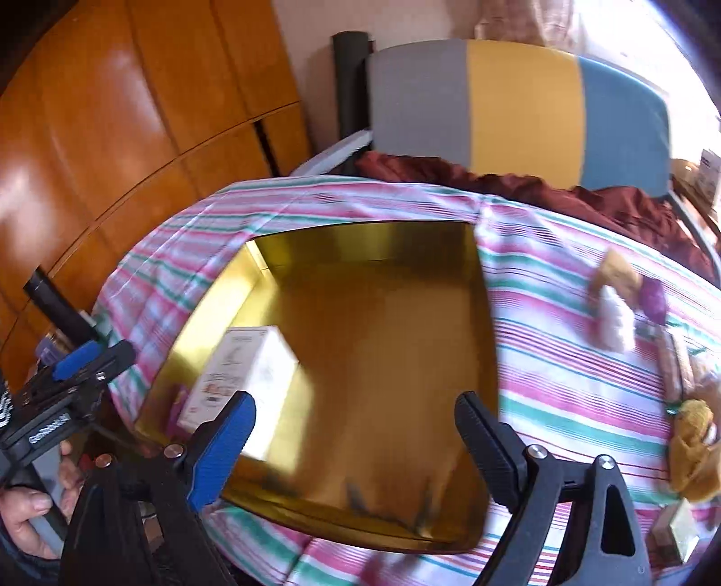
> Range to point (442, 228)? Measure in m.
0.268
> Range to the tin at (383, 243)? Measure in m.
0.305
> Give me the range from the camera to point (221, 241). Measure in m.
0.478
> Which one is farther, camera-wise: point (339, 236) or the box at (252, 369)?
point (339, 236)
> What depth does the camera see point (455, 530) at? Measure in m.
0.131
